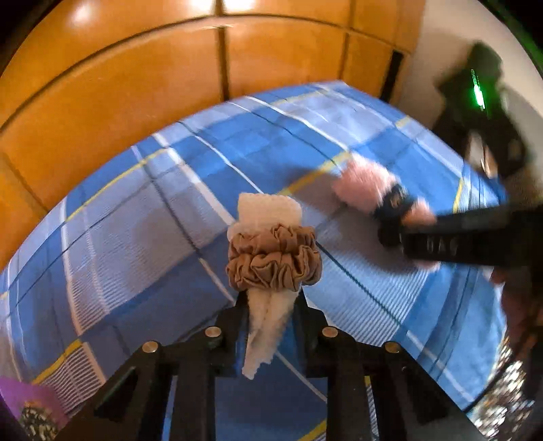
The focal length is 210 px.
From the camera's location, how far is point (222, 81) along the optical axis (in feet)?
0.932

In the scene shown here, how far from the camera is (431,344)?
11.4cm

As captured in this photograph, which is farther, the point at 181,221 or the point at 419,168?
the point at 419,168

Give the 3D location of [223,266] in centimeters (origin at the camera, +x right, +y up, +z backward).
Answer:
(-3.4, -2.2, -15.1)

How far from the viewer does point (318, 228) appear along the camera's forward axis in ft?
0.557

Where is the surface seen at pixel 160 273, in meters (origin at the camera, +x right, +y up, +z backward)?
(-0.085, -0.029, -0.145)

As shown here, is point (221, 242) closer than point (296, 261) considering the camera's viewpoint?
No

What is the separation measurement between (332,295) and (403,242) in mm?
70

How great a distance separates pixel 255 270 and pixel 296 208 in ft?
0.154

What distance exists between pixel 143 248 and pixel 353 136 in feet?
0.942

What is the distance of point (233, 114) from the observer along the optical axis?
27.1 centimetres

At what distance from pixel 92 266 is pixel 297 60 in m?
0.512

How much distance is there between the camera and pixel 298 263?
0.341 feet

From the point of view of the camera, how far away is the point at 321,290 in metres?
0.144

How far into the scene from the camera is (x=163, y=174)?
0.659 ft

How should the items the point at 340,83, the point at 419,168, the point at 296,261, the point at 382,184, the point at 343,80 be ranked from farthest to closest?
1. the point at 343,80
2. the point at 340,83
3. the point at 419,168
4. the point at 382,184
5. the point at 296,261

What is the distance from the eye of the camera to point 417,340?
4.64 inches

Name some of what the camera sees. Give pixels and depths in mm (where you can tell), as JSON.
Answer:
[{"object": "purple packet", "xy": [26, 400]}, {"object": "rolled white cloth", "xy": [267, 210], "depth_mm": 122}, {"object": "blue plaid bedsheet", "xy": [135, 221], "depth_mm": 169}, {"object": "brown scrunchie", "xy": [273, 261], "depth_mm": 100}]
